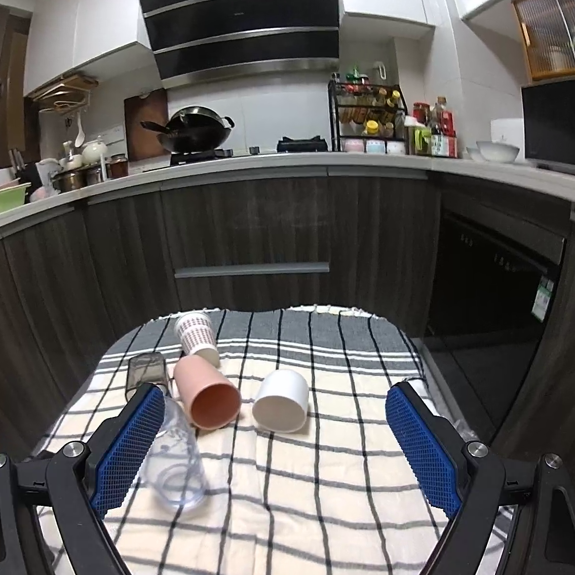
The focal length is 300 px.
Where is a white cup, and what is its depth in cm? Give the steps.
Pixel: (282, 399)
Endpoints: (256, 397), (307, 403)
Span in pixels = sqrt((307 - 256)**2 + (403 - 397)**2) = 51 px
Real span ~ 6.3 cm
Depth = focal length * real span / span in pixels = 300 * 6.3 / 51 = 37.1 cm
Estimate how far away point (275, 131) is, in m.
1.385
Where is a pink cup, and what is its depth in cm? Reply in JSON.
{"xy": [210, 399], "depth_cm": 40.9}
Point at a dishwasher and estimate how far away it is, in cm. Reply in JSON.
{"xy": [498, 263], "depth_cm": 60.9}
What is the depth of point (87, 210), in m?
1.045
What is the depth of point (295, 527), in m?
0.246
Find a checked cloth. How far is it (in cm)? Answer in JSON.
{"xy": [323, 512], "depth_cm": 26.0}
